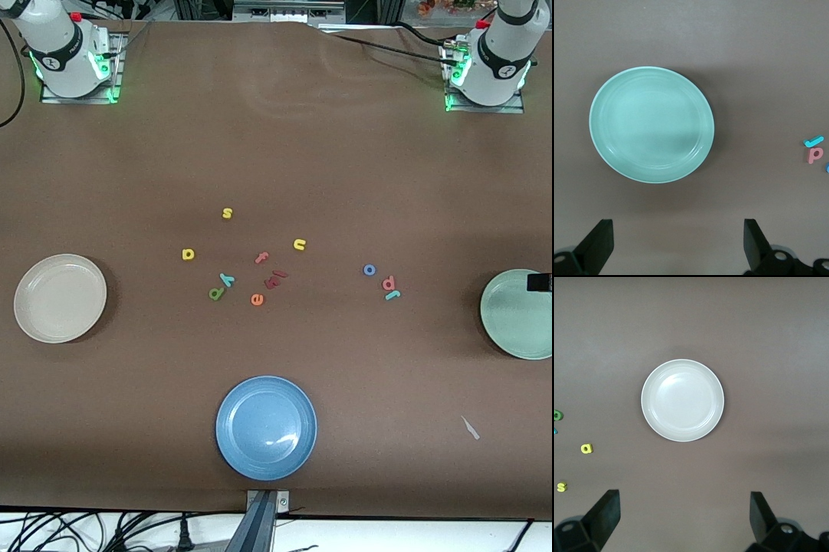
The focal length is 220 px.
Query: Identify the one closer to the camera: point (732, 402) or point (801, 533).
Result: In this photo, of point (732, 402) and point (801, 533), the one closer to the camera is point (801, 533).
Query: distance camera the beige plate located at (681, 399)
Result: The camera is separated from the beige plate located at (681, 399) by 55.4 centimetres.
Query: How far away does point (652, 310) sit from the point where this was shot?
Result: The picture puts point (652, 310) at a depth of 53.4 centimetres.
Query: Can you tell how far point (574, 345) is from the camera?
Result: The picture puts point (574, 345) at a depth of 55.6 centimetres.
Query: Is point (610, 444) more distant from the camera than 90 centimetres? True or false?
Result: False
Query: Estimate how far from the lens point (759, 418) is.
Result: Looking through the camera, point (759, 418) is about 55.3 centimetres away.
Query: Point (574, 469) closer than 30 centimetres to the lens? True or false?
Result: False
